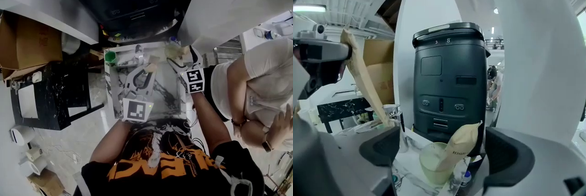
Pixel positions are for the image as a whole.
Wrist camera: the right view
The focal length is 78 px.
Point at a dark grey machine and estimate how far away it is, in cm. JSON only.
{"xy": [450, 76], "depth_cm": 46.7}
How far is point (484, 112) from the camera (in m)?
0.467
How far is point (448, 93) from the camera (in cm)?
48.0
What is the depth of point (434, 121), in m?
0.538
